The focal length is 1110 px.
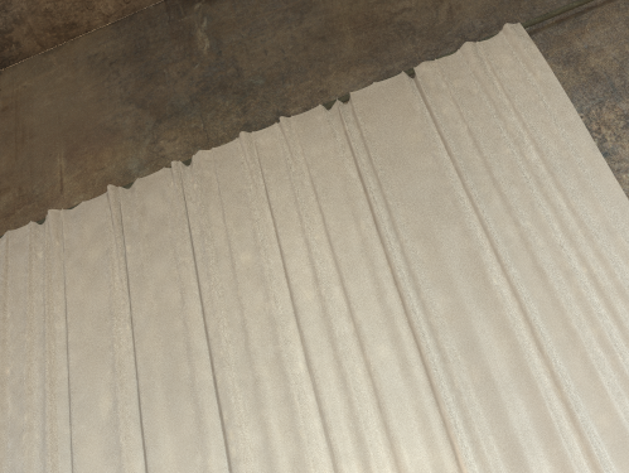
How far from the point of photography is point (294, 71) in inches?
392

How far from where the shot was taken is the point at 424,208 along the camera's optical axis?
8014mm

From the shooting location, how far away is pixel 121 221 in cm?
912

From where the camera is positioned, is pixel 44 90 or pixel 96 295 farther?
pixel 44 90

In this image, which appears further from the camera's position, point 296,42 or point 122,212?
point 296,42

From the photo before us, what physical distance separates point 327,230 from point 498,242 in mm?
1335

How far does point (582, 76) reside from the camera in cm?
867

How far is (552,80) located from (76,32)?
17.6ft

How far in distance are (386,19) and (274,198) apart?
237 cm

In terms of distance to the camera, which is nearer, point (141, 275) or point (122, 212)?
point (141, 275)

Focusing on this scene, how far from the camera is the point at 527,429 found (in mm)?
6521

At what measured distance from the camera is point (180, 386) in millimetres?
7643

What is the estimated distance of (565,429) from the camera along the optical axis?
6430 mm

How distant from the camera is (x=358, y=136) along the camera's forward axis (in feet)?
29.2

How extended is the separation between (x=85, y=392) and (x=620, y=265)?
12.5 ft

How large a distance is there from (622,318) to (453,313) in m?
1.08

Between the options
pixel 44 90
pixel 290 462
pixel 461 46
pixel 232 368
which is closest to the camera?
pixel 290 462

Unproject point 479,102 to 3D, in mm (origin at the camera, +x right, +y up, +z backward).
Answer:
(1265, 1020, -8614)

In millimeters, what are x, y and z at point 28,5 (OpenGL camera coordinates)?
(-2910, 2338, -11314)

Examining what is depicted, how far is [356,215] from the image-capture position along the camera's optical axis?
26.9 feet

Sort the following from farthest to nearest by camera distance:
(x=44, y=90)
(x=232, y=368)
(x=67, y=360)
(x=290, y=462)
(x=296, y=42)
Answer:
(x=44, y=90) → (x=296, y=42) → (x=67, y=360) → (x=232, y=368) → (x=290, y=462)

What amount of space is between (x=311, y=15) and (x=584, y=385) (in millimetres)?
5116

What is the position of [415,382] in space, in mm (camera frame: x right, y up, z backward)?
(640, -931, -7019)
